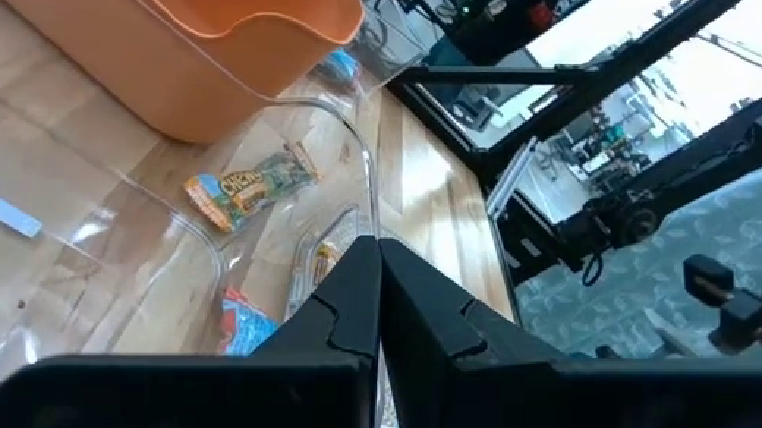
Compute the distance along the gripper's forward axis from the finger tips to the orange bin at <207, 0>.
33 centimetres more.

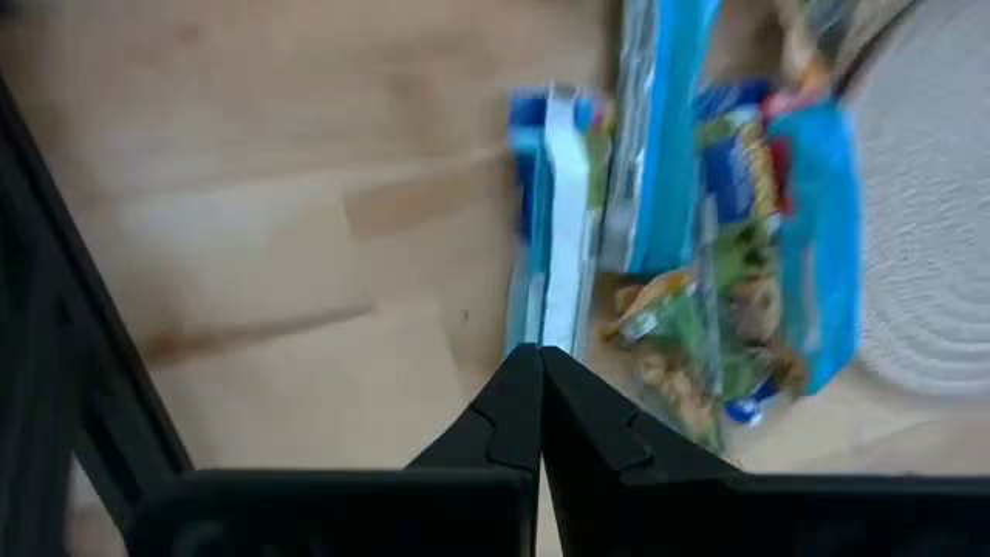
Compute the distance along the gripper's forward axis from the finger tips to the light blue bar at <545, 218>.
7 centimetres more.

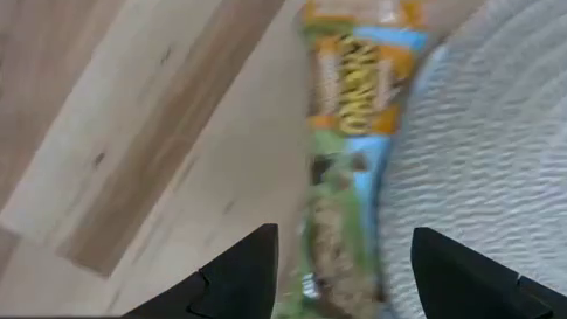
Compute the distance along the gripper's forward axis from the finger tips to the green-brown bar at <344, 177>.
3 centimetres more.

